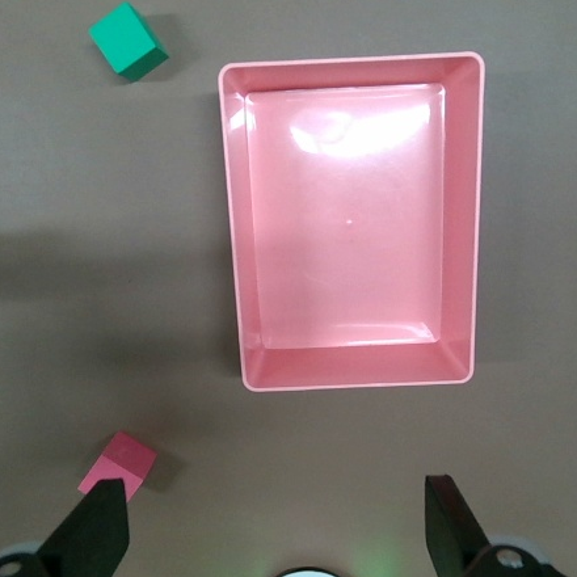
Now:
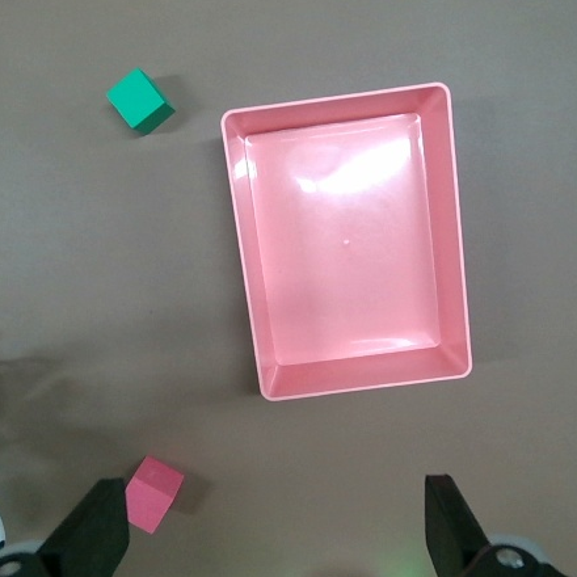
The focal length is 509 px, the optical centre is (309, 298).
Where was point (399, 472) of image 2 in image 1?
[382, 468]
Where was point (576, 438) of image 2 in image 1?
[570, 447]
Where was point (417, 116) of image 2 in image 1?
[442, 87]
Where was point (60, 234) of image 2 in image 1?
[32, 186]
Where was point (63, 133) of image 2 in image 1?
[39, 71]
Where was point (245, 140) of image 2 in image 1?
[246, 98]
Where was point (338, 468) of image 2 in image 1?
[320, 459]
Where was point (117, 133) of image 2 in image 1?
[100, 77]
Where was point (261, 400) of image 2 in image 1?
[242, 386]
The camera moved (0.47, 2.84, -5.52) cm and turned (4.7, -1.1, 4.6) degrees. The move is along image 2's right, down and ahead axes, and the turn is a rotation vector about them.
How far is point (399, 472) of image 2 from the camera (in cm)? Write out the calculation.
In image 1: (382, 468)
Lens distortion: small
Without the rotation = (382, 468) rotated by (-4.7, 1.1, -4.6) degrees = (410, 509)
Disparity in y = 509 - 472 = 37 px
Pixels from centre = 509 - 298 = 211 px
Depth = (focal length * move down - pixels from centre * move ahead) / disparity = (509 * 2.84 - 211 * (-5.52)) / 37 = (1445.56 - (-1164.72)) / 37 = 2610.28 / 37 = 70.5 cm
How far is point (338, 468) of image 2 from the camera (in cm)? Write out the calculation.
In image 1: (320, 459)
Lens distortion: small
Without the rotation = (320, 459) rotated by (-4.7, 1.1, -4.6) degrees = (345, 505)
Disparity in y = 505 - 468 = 37 px
Pixels from centre = 505 - 298 = 207 px
Depth = (focal length * move down - pixels from centre * move ahead) / disparity = (509 * 2.84 - 207 * (-5.52)) / 37 = (1445.56 - (-1142.64)) / 37 = 2588.2 / 37 = 70.0 cm
